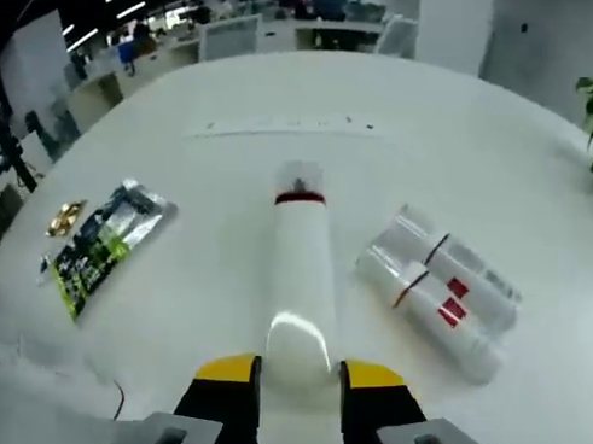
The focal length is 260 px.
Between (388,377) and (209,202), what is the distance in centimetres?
21.5

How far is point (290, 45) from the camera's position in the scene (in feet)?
5.686

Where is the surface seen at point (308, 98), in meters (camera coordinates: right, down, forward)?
(0.019, -0.212, 0.399)

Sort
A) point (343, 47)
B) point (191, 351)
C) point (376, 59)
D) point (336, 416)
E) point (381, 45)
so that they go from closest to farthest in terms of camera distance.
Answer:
point (336, 416)
point (191, 351)
point (376, 59)
point (381, 45)
point (343, 47)

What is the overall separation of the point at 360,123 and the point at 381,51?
4.584 ft

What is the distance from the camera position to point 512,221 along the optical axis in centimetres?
20.1

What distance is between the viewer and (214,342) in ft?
0.493

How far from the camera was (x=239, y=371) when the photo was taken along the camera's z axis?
8.3 cm

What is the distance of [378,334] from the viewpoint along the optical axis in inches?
5.79

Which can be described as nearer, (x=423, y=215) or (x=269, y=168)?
(x=423, y=215)

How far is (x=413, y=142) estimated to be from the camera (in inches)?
11.57

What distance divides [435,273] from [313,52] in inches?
32.07

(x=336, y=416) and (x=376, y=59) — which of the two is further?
(x=376, y=59)

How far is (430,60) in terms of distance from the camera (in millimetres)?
1915

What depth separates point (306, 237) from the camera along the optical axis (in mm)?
159

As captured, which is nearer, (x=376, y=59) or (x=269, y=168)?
(x=269, y=168)

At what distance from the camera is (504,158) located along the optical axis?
0.918 ft

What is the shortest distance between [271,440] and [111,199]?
0.995 feet

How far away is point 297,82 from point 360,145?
269 millimetres

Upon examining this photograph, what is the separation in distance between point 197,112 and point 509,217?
488 millimetres

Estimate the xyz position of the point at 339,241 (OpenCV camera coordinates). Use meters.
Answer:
(0.034, 0.016, 0.198)

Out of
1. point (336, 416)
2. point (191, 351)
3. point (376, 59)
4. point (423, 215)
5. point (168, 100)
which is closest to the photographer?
point (336, 416)

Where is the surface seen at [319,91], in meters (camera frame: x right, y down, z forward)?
(0.040, -0.241, 0.424)
